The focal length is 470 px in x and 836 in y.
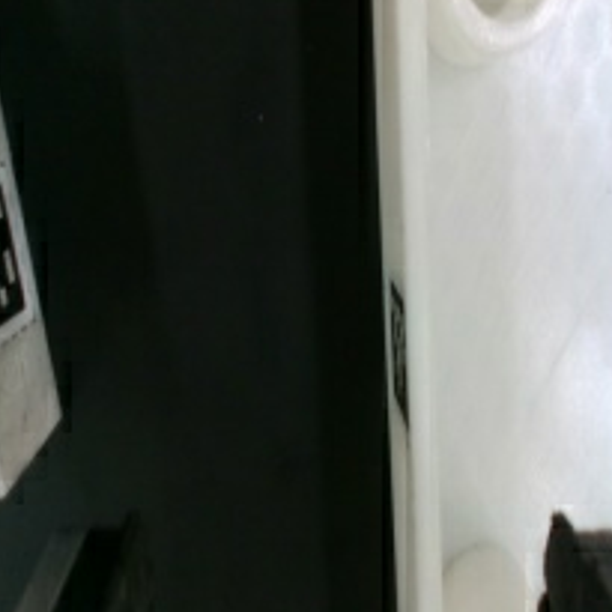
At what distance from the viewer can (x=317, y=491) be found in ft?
0.479

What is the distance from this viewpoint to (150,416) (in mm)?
142

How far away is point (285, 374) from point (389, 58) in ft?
0.193

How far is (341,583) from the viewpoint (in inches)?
5.89

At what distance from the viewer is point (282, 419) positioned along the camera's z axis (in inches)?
5.63

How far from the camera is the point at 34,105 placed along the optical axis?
0.131m

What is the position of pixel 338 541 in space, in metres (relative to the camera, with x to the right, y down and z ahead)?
(0.010, 0.042, 0.148)

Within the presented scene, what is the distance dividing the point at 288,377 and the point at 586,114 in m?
0.096

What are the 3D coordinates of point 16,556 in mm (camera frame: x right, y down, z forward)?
(-89, 43, 147)

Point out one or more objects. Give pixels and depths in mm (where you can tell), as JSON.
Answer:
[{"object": "large white panel", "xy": [529, 338], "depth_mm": 141}, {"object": "small tag", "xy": [398, 344]}, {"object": "tagged leg", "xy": [1, 279], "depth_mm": 123}]

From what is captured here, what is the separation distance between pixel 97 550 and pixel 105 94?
0.081 m

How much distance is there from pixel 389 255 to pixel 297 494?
50 millimetres

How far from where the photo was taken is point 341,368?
14.1 centimetres

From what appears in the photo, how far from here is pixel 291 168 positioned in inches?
5.29

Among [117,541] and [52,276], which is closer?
[117,541]

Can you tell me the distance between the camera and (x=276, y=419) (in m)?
0.143
